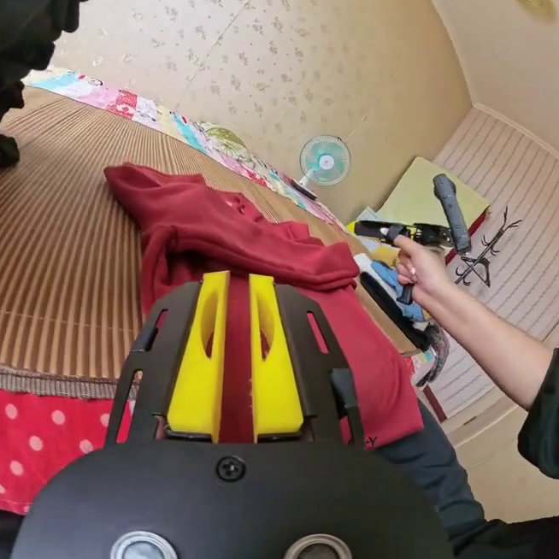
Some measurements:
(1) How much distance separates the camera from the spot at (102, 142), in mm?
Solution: 473 millimetres
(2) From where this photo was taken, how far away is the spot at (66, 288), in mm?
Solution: 178 millimetres
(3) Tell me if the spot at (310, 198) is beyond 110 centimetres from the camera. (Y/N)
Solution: Y
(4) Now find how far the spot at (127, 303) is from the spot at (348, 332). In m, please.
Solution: 0.434 metres
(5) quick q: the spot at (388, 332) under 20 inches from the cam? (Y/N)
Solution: N
